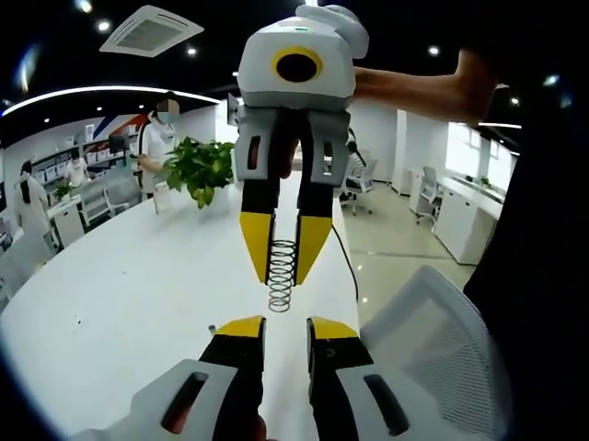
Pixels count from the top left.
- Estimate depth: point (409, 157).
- about 3.76m
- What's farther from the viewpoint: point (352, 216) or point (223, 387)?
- point (352, 216)
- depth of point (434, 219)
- about 2.42m
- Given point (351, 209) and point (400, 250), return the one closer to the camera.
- point (400, 250)
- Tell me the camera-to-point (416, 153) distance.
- about 3.66m
